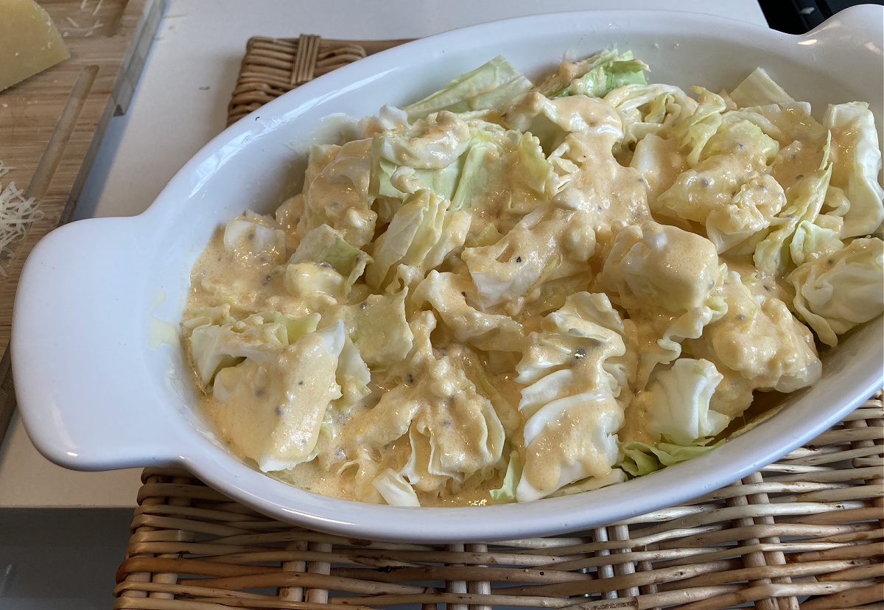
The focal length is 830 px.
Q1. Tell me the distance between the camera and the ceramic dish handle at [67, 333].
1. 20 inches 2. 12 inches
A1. 2.

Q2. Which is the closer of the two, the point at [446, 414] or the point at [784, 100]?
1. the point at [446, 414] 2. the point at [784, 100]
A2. 1.

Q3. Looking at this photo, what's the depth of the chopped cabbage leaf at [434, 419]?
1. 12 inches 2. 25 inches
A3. 1.

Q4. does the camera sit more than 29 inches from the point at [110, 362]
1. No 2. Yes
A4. 1.

